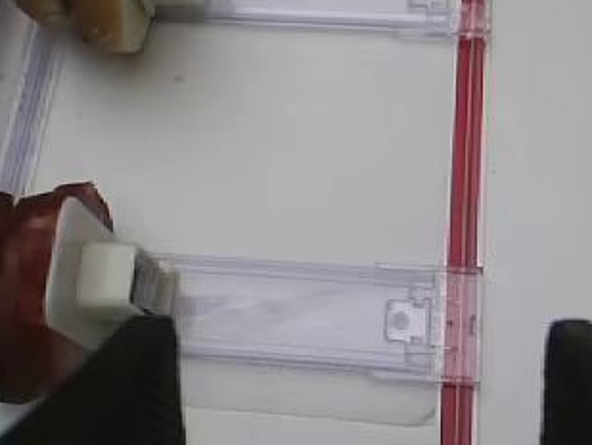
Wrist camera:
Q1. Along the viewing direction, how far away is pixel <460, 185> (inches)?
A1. Close to 12.9 inches.

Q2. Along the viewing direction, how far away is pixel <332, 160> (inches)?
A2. Close to 13.2 inches.

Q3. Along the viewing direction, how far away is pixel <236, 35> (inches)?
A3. Close to 14.0 inches.

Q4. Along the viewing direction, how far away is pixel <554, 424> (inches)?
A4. Close to 4.4 inches.

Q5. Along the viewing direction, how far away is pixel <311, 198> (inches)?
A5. Close to 13.1 inches.

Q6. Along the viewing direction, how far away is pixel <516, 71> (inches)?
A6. Close to 13.3 inches.

